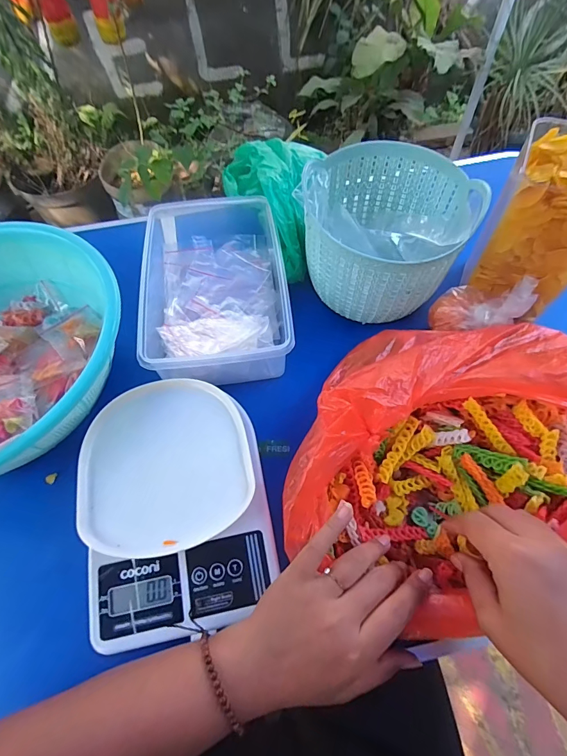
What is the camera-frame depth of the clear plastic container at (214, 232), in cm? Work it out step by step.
Edges: (214, 198), (216, 385)
Actual span across the line of sight ≈ 22.2 cm
Span in the image = √((216 − 214)² + (385 − 198)²) = 187 px
Focal length ≈ 380 px
Depth = focal length × actual span / span in the image = 380 × 22.2 / 187 = 45.1 cm
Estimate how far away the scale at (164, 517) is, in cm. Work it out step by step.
Edges: (173, 379), (173, 641)
Actual span across the line of sight ≈ 23.6 cm
Span in the image = 641 − 379 = 262 px
Depth = focal length × actual span / span in the image = 380 × 23.6 / 262 = 34.2 cm
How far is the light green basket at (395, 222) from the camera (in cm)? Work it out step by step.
Edges: (299, 196), (491, 196)
Actual span across the line of sight ≈ 22.0 cm
Span in the image = 491 − 299 = 192 px
Depth = focal length × actual span / span in the image = 380 × 22.0 / 192 = 43.5 cm
